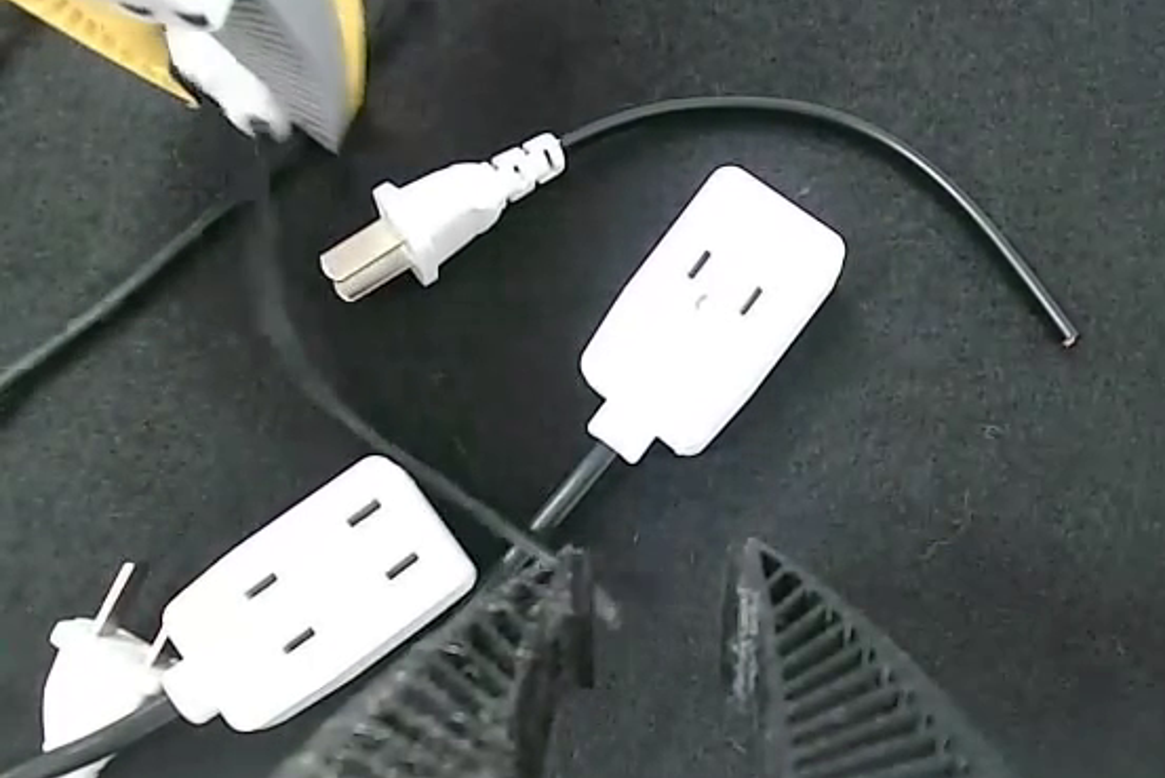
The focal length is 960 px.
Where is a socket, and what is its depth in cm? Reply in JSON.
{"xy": [715, 308], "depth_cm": 17.4}
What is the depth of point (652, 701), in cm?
18.1
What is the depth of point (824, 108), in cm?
20.0
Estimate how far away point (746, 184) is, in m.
0.177
